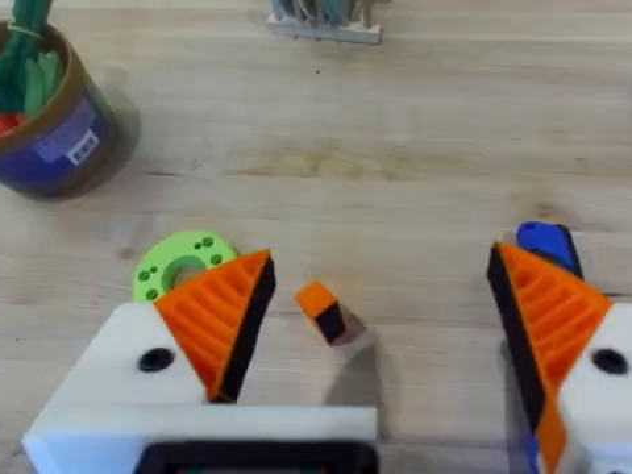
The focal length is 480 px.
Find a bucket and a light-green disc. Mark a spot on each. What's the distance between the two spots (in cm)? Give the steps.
Bucket: at (40, 132), depth ≈ 38.7 cm
Light-green disc: at (184, 263), depth ≈ 41.5 cm
Difference across the image ≈ 15.1 cm
Depth difference = 41.5 - 38.7 = 2.8 cm
Distance = sqrt(difference across the image^2 + depth difference^2) = sqrt(15.1^2 + 2.8^2) = 15.4 cm
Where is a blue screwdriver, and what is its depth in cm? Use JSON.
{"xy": [547, 242], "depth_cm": 38.4}
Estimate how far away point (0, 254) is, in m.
0.436
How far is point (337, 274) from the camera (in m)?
0.416
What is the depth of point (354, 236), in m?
0.432
